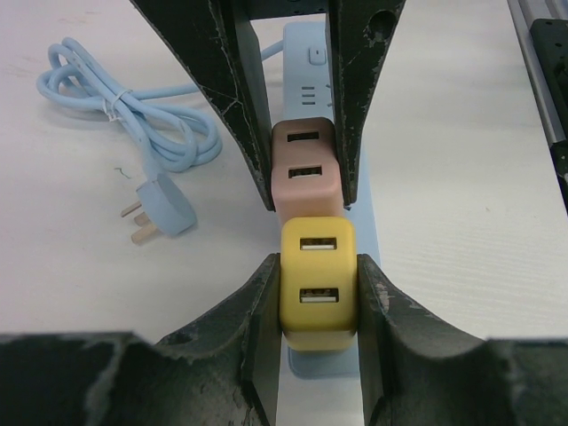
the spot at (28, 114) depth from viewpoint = 0.34 m
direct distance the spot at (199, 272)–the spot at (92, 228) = 0.08 m
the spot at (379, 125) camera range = 0.30 m
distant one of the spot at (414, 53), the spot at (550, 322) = the spot at (414, 53)
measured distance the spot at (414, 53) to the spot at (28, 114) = 0.34 m
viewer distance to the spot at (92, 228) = 0.26 m
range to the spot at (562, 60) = 0.30 m
